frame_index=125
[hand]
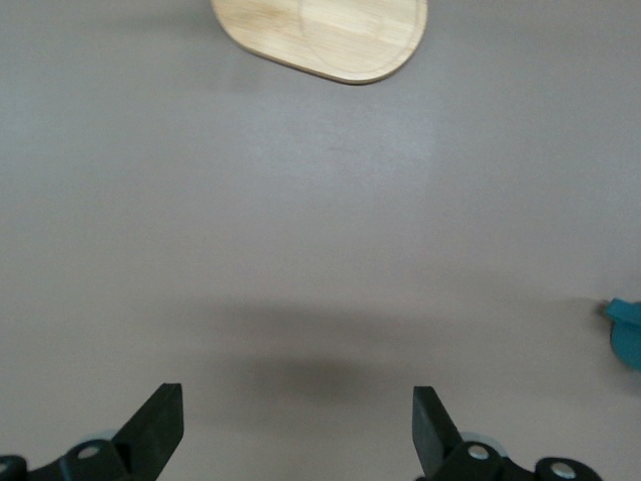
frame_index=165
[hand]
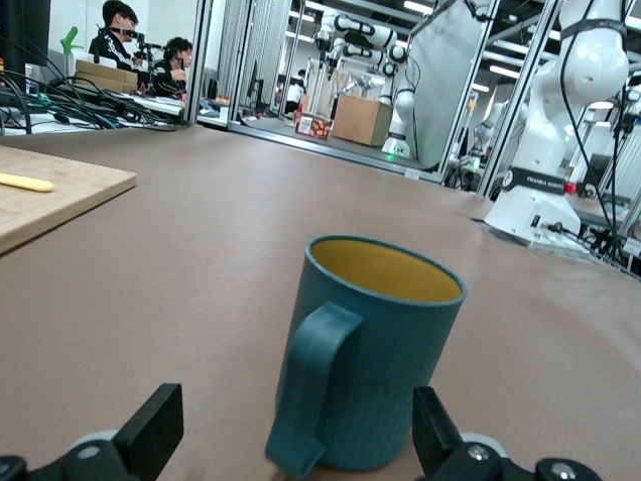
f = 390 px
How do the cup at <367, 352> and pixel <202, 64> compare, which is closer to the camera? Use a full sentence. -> The cup at <367, 352> and pixel <202, 64> differ in depth, and the closer of them is the cup at <367, 352>.
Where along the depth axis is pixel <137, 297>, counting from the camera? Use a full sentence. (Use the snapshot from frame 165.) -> Pixel <137, 297> has a depth from the camera of 286 mm.
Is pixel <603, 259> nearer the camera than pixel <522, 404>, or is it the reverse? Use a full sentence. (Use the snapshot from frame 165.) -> Of pixel <603, 259> and pixel <522, 404>, the lower depth value goes to pixel <522, 404>.
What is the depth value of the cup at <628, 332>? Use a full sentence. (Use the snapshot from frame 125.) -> The depth at the cup at <628, 332> is 387 mm.
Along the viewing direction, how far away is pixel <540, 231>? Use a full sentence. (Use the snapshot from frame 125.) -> The distance from the camera to pixel <540, 231> is 403 mm.
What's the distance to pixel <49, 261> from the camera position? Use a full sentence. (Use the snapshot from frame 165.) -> By my estimate, pixel <49, 261> is 305 mm from the camera.
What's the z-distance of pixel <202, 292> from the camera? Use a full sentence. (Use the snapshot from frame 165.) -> The depth at pixel <202, 292> is 316 mm.
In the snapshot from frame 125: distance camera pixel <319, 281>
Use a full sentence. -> Seen from the camera, pixel <319, 281> lies at a depth of 413 mm.
